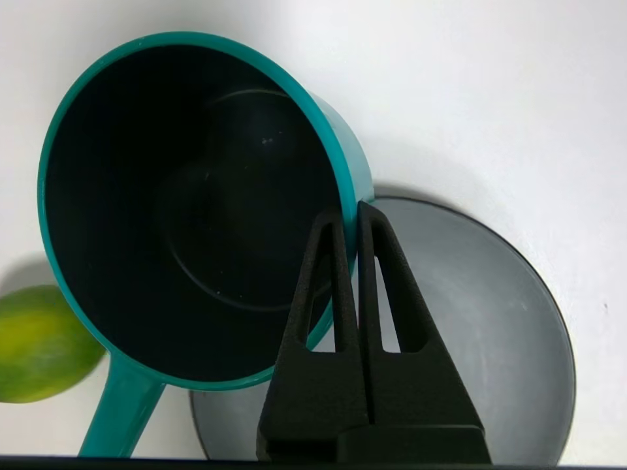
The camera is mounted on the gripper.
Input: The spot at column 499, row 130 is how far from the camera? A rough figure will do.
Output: roughly 27 cm
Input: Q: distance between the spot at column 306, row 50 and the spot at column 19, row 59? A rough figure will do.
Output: roughly 20 cm
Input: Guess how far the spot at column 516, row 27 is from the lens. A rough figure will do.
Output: roughly 27 cm
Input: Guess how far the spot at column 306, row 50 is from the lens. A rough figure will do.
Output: roughly 28 cm
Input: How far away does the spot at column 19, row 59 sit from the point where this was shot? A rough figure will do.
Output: roughly 29 cm
